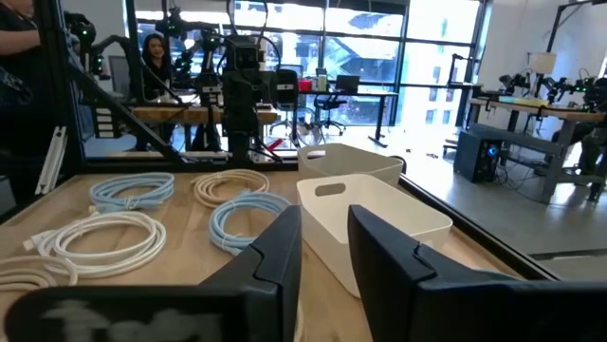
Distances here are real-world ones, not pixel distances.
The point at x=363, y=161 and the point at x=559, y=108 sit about 300.7 centimeters from each other.
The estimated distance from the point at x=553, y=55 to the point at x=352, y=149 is 377.6 centimeters.
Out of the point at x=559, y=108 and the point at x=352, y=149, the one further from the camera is the point at x=559, y=108.
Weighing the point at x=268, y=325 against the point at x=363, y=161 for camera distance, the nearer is the point at x=268, y=325.
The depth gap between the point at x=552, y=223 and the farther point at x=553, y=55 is 73.0 centimeters.
